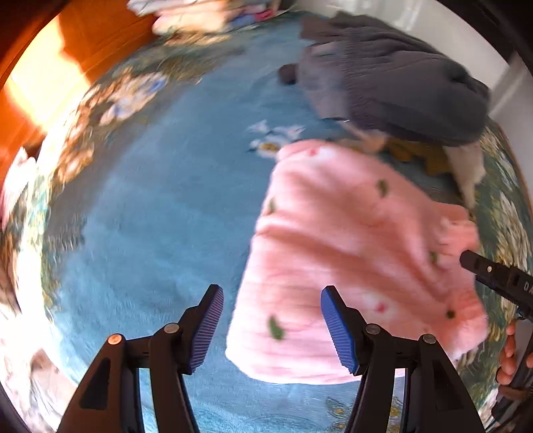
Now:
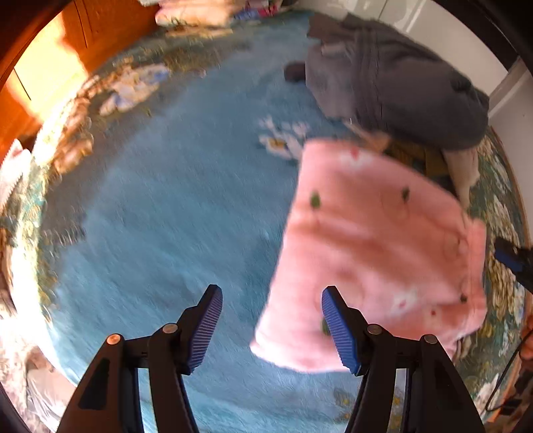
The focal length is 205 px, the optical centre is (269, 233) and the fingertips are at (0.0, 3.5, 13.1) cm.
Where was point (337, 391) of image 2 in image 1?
[330, 401]
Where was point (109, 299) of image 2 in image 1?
[106, 303]
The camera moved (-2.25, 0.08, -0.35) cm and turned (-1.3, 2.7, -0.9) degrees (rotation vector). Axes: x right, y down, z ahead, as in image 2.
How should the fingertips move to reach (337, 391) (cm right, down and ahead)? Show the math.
In image 1: (330, 401)
Lens distortion: too large to triangulate
Depth by eye ≈ 18.9 cm
Right of the camera ≈ 8.6 cm
Down from the camera ≈ 19.9 cm
Offset = (right, down, depth) - fingertips = (8.6, 19.9, 18.9) - (0.0, 3.5, 13.1) = (8.6, 16.4, 5.8) cm
If I closed now, would that point be between the fingertips? no
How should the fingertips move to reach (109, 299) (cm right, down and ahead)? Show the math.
In image 1: (106, 303)
Lens distortion: too large to triangulate
Depth by eye ≈ 19.2 cm
Right of the camera ≈ -20.5 cm
Down from the camera ≈ 8.5 cm
Offset = (right, down, depth) - fingertips = (-20.5, 8.5, 19.2) - (0.0, 3.5, 13.1) = (-20.5, 5.0, 6.1) cm
If I closed now, would that point be between the fingertips? no
